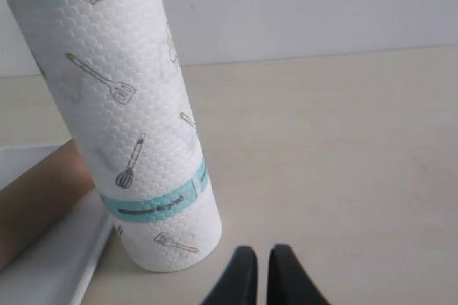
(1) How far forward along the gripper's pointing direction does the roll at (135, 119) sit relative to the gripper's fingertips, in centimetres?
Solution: The roll at (135, 119): 15.4 centimetres.
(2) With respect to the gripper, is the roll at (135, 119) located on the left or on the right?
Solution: For the roll at (135, 119), it's left.
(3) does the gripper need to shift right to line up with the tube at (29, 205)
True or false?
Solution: False
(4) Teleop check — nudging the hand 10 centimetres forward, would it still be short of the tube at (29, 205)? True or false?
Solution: True
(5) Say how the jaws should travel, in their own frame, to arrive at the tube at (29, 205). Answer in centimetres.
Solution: It's 19.9 centimetres left, 9.4 centimetres down and 23.8 centimetres forward.
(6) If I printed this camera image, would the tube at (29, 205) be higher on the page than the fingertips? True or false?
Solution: True.
